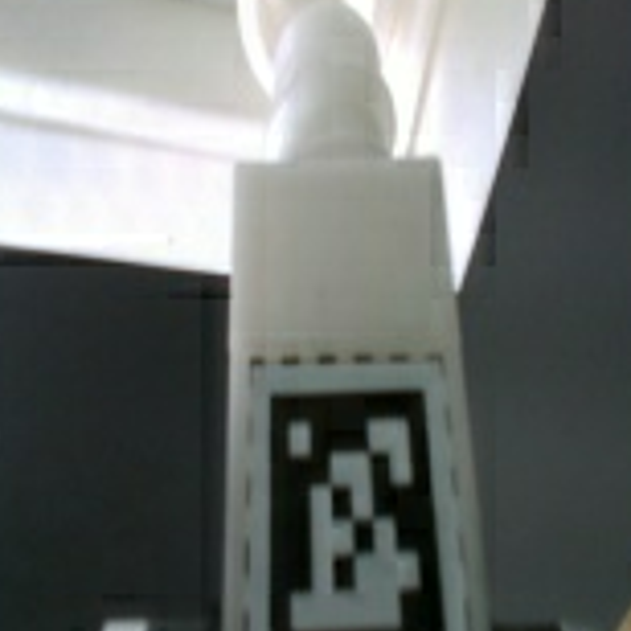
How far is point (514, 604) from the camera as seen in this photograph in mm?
300

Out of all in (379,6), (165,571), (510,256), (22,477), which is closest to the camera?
(379,6)

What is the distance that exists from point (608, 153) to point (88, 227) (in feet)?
0.487

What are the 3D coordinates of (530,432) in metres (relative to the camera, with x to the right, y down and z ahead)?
(0.082, 0.025, 0.248)

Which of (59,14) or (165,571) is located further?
(165,571)

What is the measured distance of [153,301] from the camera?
0.666 ft

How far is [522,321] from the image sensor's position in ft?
0.728

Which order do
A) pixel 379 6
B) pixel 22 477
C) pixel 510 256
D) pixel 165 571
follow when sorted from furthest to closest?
pixel 165 571
pixel 22 477
pixel 510 256
pixel 379 6

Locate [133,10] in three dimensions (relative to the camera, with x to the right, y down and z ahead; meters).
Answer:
(-0.043, -0.041, 0.154)

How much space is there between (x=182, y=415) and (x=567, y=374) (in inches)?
5.46

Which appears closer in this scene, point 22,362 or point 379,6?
point 379,6

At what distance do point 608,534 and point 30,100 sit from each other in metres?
0.251

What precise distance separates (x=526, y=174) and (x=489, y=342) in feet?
0.135

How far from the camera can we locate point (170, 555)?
0.858ft

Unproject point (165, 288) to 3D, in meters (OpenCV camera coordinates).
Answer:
(-0.047, -0.005, 0.202)

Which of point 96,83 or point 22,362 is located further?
point 22,362

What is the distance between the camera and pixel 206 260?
15.9 cm

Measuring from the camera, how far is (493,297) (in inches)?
8.49

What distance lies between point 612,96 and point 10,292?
0.181m

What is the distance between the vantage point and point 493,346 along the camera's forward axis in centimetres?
22.6

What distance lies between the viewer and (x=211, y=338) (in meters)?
0.212

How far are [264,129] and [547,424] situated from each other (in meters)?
0.148

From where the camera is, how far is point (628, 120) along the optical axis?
0.626 ft
